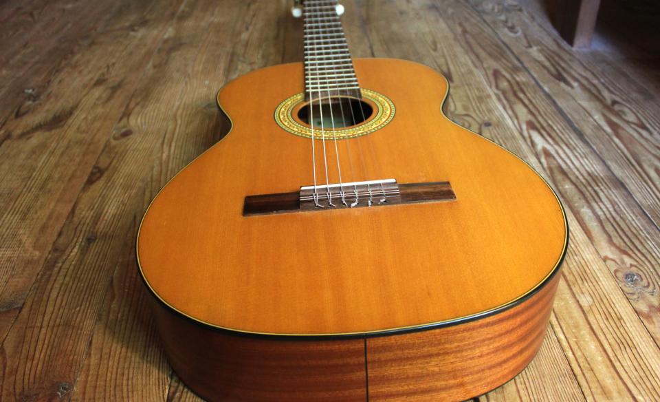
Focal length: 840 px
Measure longest side of the guitar bridge. Report lengths in centimeters. Roughly is fine. -> 19 centimetres.
Measure longest side of the guitar soundhole. Report lengths in centimeters. Roughly is fine. -> 8 centimetres.
Measure longest side of the fret wire at (332, 88). Report lengths in centimeters. Roughly is fine. -> 6 centimetres.
At what distance from the camera does the guitar soundhole appear, in centimeters? Roughly is fine. -> 96 centimetres.
